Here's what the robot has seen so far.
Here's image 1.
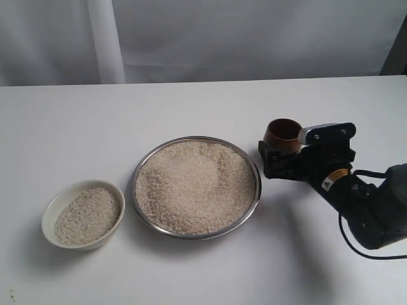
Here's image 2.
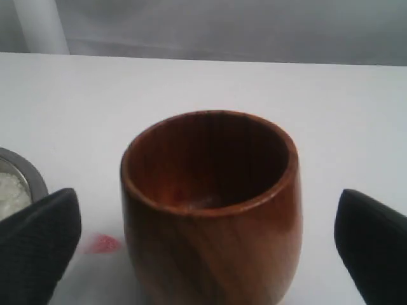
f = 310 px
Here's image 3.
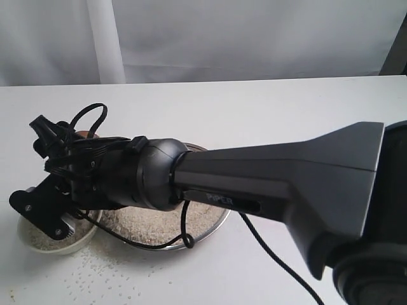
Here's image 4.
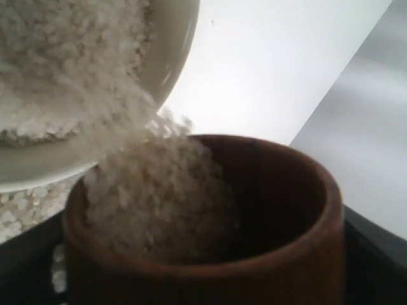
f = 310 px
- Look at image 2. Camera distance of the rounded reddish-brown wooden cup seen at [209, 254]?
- Around 0.097m.
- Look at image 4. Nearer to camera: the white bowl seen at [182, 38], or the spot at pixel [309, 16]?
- The white bowl seen at [182, 38].
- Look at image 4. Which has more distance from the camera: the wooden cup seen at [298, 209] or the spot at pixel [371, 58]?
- The spot at pixel [371, 58].
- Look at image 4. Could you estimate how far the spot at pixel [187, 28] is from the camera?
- Around 0.143m.
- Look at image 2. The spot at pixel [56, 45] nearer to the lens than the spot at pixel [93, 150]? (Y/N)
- N.
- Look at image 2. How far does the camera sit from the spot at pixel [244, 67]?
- Around 0.394m.
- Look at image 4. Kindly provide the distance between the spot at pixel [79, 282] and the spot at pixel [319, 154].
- Around 0.608m.
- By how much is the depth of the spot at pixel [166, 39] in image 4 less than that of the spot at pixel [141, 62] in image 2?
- 0.282m.
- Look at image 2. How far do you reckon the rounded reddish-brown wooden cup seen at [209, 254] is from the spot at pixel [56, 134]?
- Around 0.238m.
